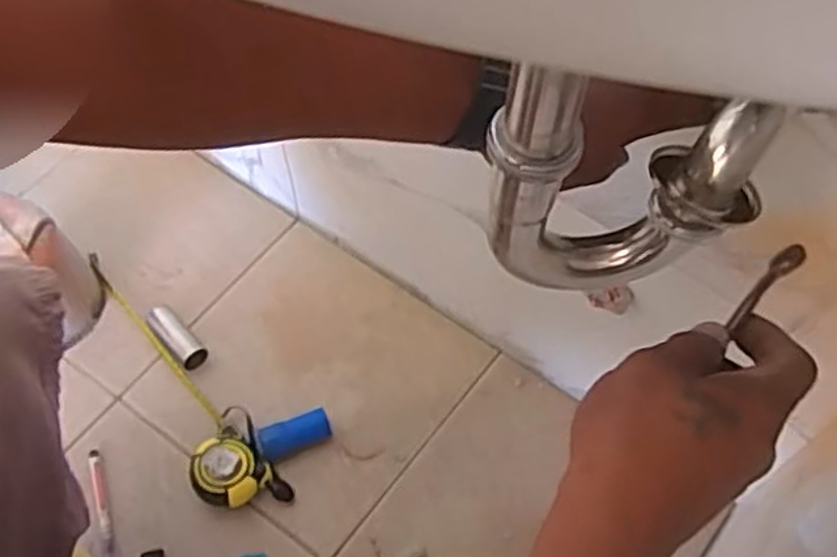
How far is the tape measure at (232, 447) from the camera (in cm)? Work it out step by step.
Endpoints: (92, 256), (247, 505)
Physical size ≈ 31.6 cm
Size in the image = √((247 − 92)² + (505 − 256)²) = 293 px
Focal length ≈ 820 px
Depth = focal length × physical size ÷ size in the image = 820 × 31.6 ÷ 293 = 88.4 cm
